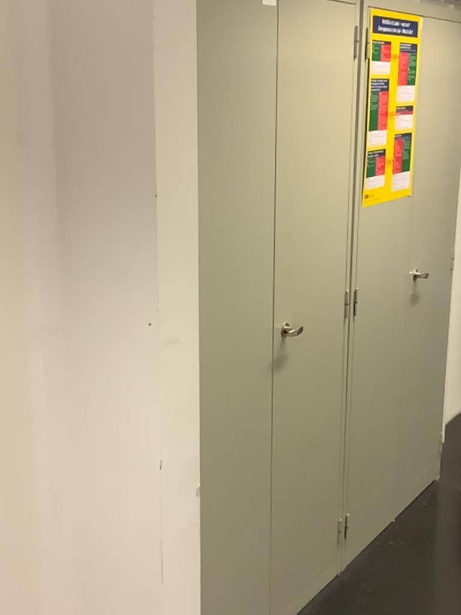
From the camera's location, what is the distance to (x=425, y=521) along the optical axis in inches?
144

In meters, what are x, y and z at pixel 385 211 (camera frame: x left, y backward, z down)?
(-0.52, -3.23, -0.32)

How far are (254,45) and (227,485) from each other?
3.77 ft

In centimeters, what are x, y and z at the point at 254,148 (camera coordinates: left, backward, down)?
(-6, -247, -41)

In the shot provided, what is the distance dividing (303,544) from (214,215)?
120 cm

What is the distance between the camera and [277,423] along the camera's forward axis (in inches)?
109

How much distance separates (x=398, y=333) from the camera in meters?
3.49

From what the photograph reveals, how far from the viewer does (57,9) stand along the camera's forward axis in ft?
6.51

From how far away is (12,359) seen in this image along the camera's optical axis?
206 centimetres

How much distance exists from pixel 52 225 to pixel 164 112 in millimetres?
348

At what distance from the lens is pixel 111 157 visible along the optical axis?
195cm

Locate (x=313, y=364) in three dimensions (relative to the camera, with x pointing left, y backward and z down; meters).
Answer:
(-0.25, -2.93, 0.17)

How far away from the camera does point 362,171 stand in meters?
3.02

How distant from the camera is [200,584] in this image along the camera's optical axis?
2.46 meters

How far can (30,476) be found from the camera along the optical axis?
216cm
